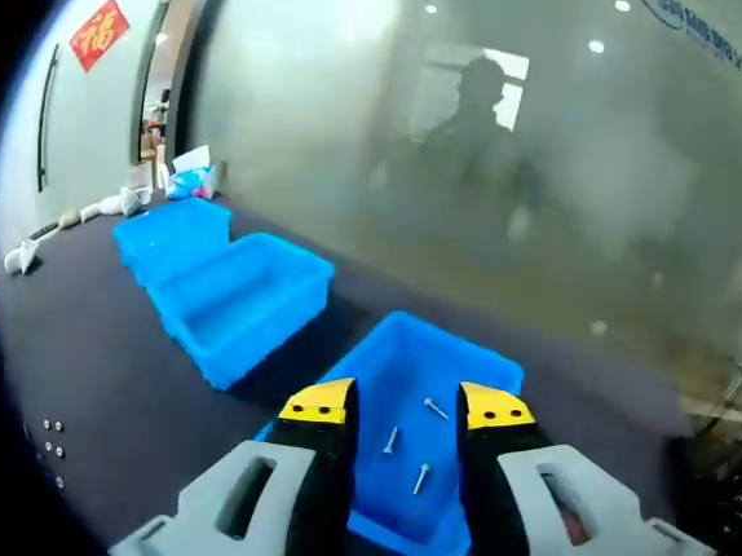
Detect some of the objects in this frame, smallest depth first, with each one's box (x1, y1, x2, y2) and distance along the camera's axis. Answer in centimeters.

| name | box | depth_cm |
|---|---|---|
| blue plastic bin | [321, 312, 524, 555] | 22.4 |
| blue plastic bin | [150, 234, 334, 389] | 25.5 |

